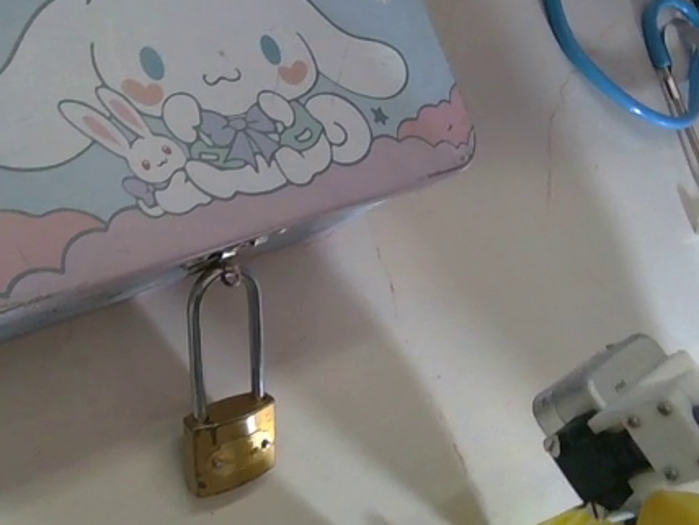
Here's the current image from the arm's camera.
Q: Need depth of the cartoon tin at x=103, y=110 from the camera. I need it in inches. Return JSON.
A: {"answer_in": 5.4}
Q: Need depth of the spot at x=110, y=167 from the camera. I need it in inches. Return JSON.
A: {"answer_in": 5.3}
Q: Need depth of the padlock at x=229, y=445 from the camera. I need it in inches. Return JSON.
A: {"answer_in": 7.6}
